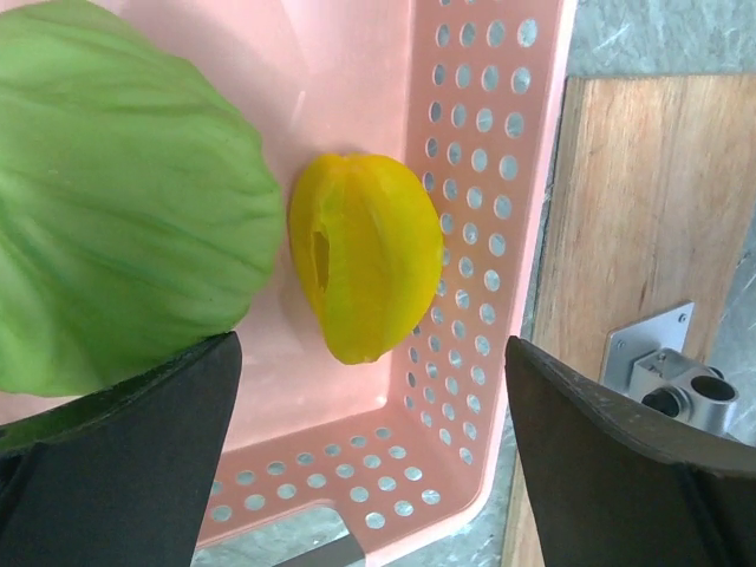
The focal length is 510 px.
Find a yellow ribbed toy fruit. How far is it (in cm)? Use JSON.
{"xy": [363, 217], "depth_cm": 18.3}
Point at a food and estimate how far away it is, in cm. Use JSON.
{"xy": [89, 207], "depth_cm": 10.6}
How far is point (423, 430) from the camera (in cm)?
26.1
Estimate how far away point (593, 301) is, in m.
0.342
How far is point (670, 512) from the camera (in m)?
0.061
